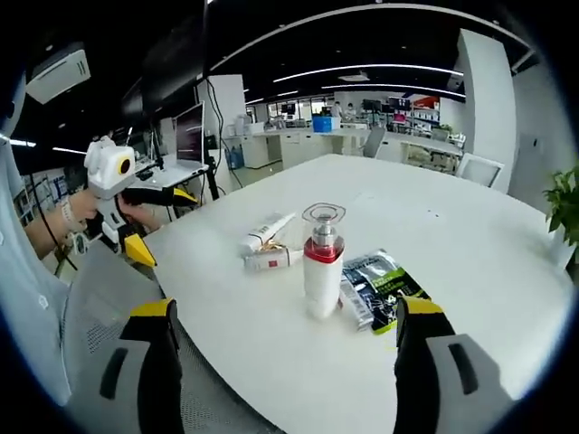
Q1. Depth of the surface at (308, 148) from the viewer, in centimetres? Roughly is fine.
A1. 277

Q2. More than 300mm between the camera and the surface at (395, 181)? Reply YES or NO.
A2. YES

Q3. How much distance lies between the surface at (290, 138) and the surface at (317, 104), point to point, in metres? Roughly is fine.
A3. 3.04

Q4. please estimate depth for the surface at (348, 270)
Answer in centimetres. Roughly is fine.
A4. 32

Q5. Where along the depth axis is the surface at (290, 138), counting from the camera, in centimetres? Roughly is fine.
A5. 294

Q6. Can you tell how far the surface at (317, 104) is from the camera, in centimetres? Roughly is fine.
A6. 497

